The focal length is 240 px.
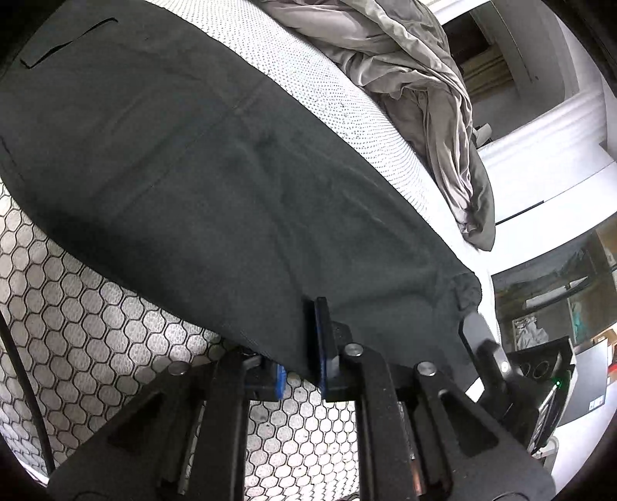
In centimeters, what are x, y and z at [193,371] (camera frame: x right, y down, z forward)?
(-3.8, 4.4, 6.9)

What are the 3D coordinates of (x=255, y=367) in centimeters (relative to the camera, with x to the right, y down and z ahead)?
(-1.7, 4.4, 7.8)

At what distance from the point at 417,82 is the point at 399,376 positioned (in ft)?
2.321

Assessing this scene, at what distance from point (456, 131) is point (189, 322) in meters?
0.764

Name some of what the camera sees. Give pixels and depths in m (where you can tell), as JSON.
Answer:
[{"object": "bed", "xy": [116, 347]}, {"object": "rumpled grey duvet", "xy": [419, 92], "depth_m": 0.517}]

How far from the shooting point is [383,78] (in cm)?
51.1

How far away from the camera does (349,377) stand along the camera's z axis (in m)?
0.073

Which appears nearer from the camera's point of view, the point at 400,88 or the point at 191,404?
the point at 191,404

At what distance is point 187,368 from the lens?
70 mm

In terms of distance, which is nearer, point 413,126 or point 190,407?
point 190,407

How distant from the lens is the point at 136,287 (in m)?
0.082

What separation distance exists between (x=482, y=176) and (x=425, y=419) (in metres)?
1.089

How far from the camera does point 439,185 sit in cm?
72.0

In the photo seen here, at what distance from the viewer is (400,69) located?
469 mm

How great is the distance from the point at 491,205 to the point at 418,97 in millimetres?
611

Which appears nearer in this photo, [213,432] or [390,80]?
[213,432]

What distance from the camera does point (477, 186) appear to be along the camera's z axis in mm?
765

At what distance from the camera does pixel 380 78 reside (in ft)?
1.685
